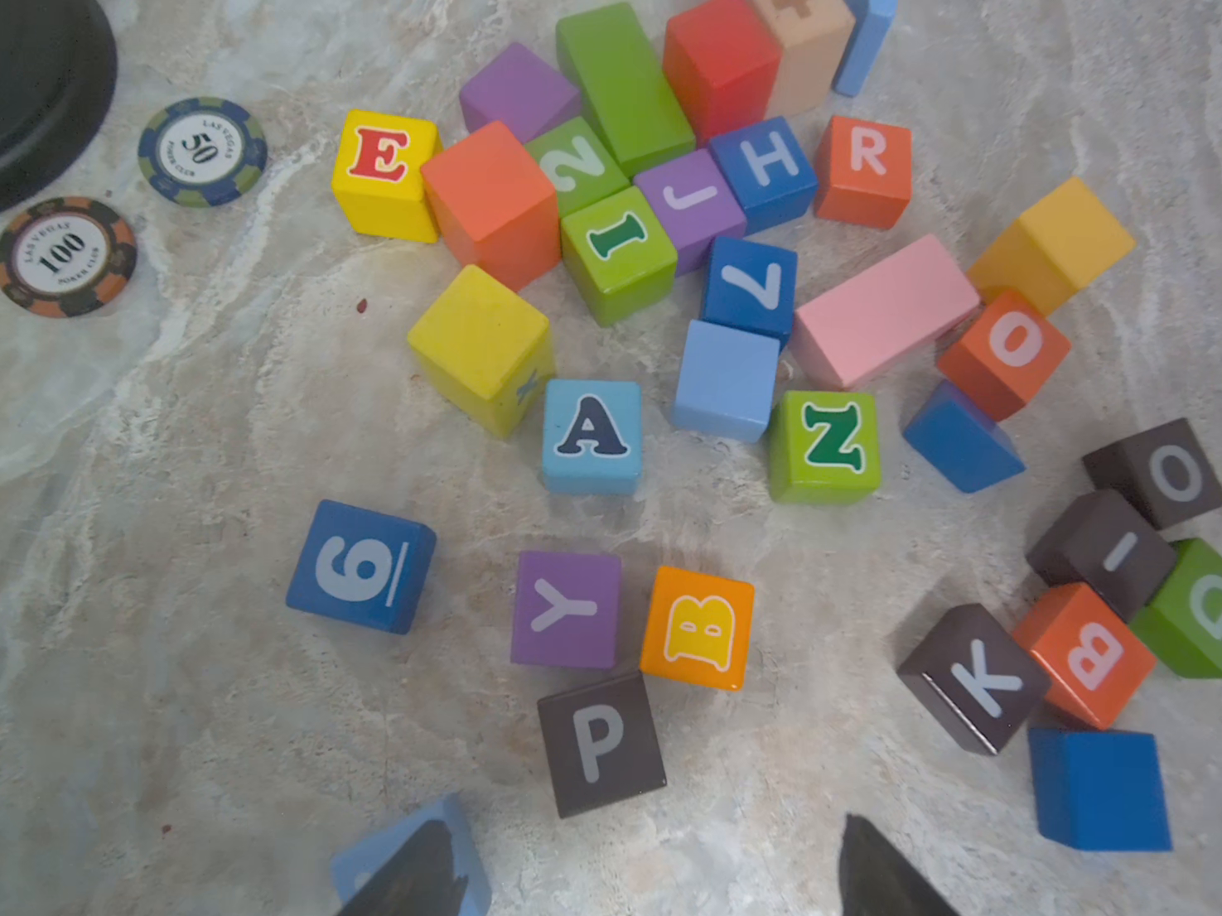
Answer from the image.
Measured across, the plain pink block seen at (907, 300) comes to 1.1 inches.
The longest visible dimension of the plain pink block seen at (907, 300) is 2.4 inches.
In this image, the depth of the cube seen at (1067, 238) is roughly 6.8 inches.
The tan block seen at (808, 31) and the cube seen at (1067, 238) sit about 4.0 inches from each other.
